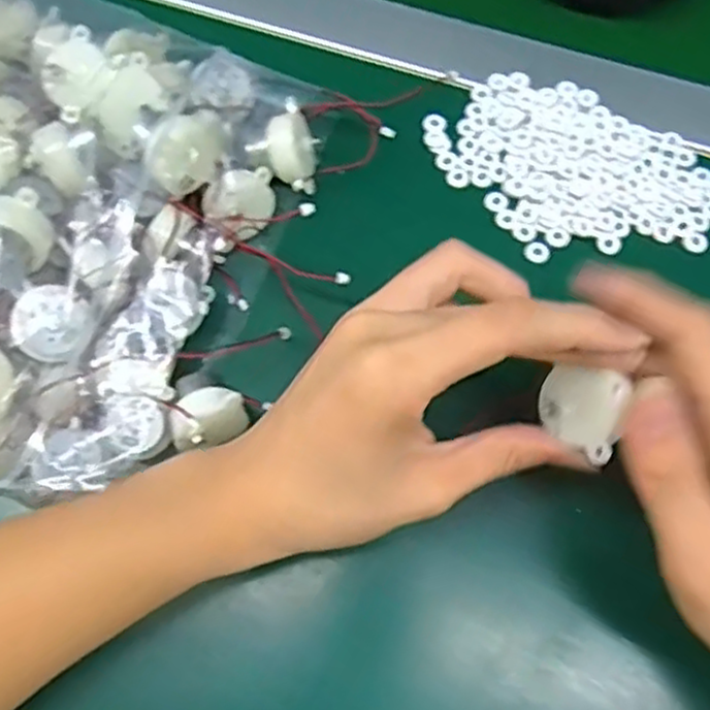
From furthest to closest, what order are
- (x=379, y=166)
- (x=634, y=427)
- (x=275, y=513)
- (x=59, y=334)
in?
(x=379, y=166)
(x=59, y=334)
(x=275, y=513)
(x=634, y=427)

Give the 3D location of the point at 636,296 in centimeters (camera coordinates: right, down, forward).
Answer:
(9.9, -2.1, 26.6)

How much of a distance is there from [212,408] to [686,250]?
0.24 meters

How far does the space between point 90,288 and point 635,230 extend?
25.2 centimetres

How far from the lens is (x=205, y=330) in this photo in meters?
0.34

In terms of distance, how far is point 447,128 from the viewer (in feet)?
1.25

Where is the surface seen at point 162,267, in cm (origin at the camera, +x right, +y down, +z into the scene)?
(-7.9, -3.6, 30.6)

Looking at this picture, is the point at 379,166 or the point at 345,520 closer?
the point at 345,520

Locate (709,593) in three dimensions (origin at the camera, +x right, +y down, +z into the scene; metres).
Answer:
(0.109, 0.073, 0.233)

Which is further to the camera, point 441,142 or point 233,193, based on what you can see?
point 441,142

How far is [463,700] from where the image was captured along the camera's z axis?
341mm

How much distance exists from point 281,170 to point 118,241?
9.2 centimetres

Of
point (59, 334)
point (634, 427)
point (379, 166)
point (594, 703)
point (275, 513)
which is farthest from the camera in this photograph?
point (379, 166)

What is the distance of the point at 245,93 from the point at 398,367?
0.636 feet

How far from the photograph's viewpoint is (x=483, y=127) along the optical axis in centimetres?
38.0

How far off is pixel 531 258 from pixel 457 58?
8.75 inches

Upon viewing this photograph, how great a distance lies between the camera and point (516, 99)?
0.38m

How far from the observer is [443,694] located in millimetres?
342

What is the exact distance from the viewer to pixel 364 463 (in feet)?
0.81

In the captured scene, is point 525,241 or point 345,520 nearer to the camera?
point 345,520

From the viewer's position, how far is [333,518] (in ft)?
0.86

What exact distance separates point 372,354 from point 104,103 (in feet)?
0.57

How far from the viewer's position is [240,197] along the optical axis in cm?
34.0
